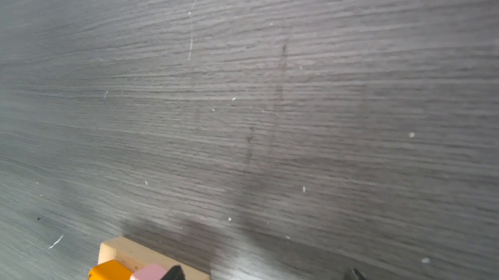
> Suppose someone pokes the orange block at (109, 276) so it slides right in the picture; does it go toward the centre or away from the centre of the frame?
toward the centre
> For a narrow frame that holds only half the photo, left or right, which half should go in so the pink block at (144, 279) is included?
left
